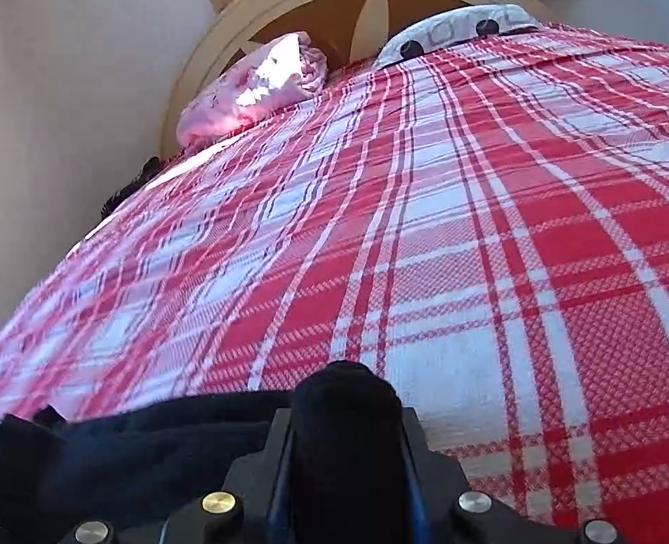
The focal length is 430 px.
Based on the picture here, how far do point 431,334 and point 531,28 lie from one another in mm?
1378

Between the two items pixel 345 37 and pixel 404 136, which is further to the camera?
pixel 345 37

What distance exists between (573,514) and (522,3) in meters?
1.88

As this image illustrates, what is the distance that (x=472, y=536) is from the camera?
0.07 metres

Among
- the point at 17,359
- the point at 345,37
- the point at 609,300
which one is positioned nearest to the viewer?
the point at 609,300

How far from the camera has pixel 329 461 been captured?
0.09 metres

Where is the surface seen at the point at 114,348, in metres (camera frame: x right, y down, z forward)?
(-0.210, 0.069, 0.364)

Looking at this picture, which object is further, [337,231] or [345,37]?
[345,37]

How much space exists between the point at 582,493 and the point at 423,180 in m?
0.29

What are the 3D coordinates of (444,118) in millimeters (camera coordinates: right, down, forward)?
(143, -202, 520)

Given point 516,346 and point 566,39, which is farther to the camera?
point 566,39

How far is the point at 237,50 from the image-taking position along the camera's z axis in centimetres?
168.0

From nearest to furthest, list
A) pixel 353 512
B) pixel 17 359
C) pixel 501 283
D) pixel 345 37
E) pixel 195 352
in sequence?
1. pixel 353 512
2. pixel 501 283
3. pixel 195 352
4. pixel 17 359
5. pixel 345 37

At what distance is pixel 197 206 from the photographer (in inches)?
24.90

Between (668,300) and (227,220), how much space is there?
1.569ft

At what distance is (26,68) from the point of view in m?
1.69

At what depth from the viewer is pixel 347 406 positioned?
4.03 inches

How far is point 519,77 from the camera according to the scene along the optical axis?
2.004 ft

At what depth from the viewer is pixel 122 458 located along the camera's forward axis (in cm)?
14.9

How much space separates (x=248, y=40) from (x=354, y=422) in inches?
75.41

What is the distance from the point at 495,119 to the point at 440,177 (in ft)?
0.59

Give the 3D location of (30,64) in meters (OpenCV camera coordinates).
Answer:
(-1.678, -1.199, 1.708)

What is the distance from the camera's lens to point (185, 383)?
216 mm
